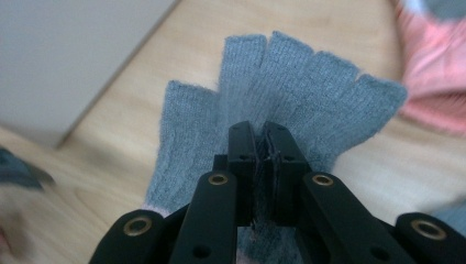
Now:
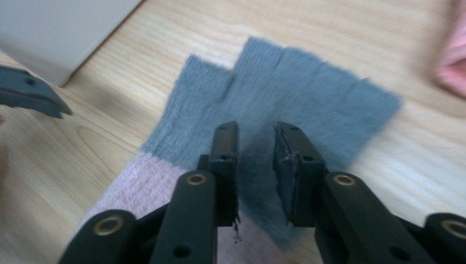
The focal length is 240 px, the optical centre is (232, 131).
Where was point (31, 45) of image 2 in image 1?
[27, 117]
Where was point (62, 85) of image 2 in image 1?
[55, 148]
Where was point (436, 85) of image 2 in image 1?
[402, 118]
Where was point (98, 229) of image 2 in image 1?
on the gripper
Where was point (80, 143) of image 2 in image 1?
[80, 206]
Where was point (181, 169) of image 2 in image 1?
hidden
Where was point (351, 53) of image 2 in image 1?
hidden
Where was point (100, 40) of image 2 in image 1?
[91, 100]
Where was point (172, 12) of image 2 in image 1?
[158, 68]
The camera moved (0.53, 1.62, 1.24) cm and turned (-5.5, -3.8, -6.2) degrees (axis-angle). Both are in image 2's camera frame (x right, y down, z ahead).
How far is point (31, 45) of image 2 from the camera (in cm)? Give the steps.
Same point in image 1: (27, 117)
Lens distortion: small
Without the rotation = (27, 117) rotated by (5.5, 3.8, 6.2) degrees = (54, 75)
Shift in y = 75 − 45 = 30 px
Pixels from centre = 75 − 131 = -56 px
Depth = (focal length × move down − pixels from centre × move ahead) ÷ shift = (240 × 1.62 − (-56) × 1.24) ÷ 30 = (388.8 − (-69.44)) ÷ 30 = 458.24 ÷ 30 = 15.3 cm
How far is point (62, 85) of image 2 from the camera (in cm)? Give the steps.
Same point in image 1: (55, 148)
Lens distortion: small
Without the rotation = (55, 148) rotated by (5.5, 3.8, 6.2) degrees = (79, 107)
Shift in y = 107 − 85 = 22 px
Pixels from centre = 107 − 131 = -24 px
Depth = (focal length × move down − pixels from centre × move ahead) ÷ shift = (240 × 1.62 − (-24) × 1.24) ÷ 22 = (388.8 − (-29.76)) ÷ 22 = 418.56 ÷ 22 = 19.0 cm
